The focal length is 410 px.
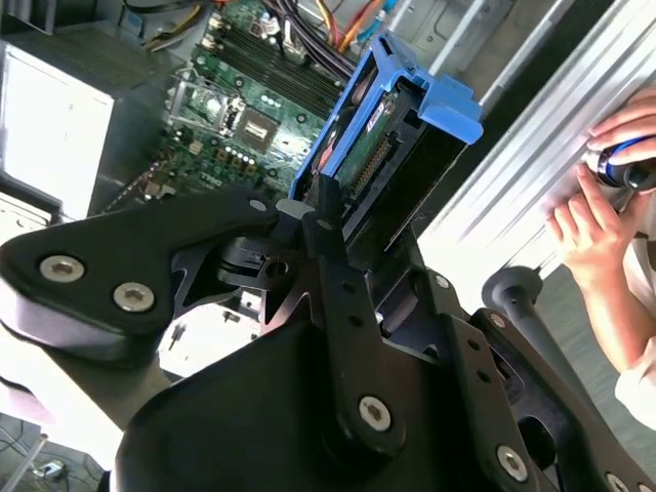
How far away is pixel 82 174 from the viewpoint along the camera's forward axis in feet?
1.120

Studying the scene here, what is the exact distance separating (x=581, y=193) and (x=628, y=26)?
0.172 m

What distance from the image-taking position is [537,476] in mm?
69

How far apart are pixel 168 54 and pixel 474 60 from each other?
1.032 feet

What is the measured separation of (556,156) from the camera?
46.2cm

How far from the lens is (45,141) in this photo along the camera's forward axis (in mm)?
327

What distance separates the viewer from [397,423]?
0.213 feet

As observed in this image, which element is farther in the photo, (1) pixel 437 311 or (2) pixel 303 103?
(2) pixel 303 103

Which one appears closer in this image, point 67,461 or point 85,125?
point 85,125

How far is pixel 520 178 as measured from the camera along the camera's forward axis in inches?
18.94

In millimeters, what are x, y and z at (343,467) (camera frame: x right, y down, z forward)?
(3, 34, 61)

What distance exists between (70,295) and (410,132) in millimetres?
99

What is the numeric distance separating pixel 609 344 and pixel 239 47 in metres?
0.629

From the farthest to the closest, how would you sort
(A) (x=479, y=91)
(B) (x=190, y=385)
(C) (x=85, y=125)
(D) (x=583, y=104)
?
(D) (x=583, y=104) → (A) (x=479, y=91) → (C) (x=85, y=125) → (B) (x=190, y=385)

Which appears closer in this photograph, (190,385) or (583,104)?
(190,385)

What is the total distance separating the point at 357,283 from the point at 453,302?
0.123ft

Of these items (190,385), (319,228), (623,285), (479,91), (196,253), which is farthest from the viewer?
(623,285)

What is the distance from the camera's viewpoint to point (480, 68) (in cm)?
37.6

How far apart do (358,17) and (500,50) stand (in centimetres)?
12.7

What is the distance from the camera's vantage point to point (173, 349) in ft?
2.273

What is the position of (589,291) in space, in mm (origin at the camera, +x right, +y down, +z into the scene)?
(349, 64, 533)

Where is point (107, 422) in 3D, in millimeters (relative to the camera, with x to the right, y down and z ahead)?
(-33, 27, 61)

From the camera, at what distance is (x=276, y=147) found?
1.517 ft
